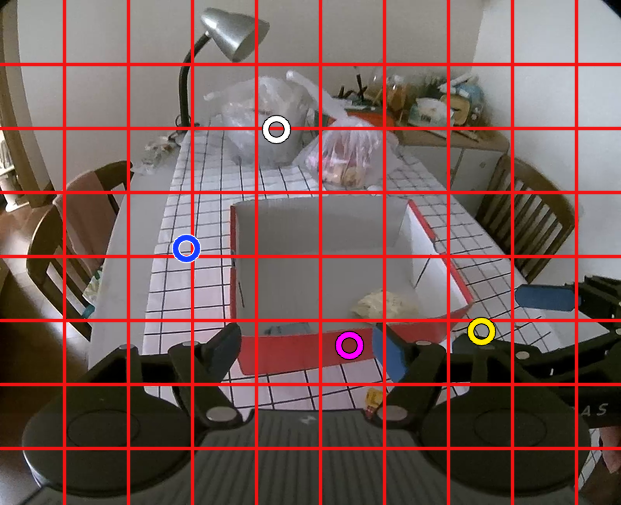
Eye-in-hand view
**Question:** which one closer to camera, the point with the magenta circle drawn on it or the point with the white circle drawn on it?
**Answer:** The point with the magenta circle drawn on it is nearer.

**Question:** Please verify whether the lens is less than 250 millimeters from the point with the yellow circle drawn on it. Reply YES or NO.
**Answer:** NO

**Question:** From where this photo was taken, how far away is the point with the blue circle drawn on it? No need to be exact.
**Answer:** It's about 475 millimeters away.

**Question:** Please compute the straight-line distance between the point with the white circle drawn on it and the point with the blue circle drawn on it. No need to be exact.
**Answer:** Around 339 millimeters, point to point.

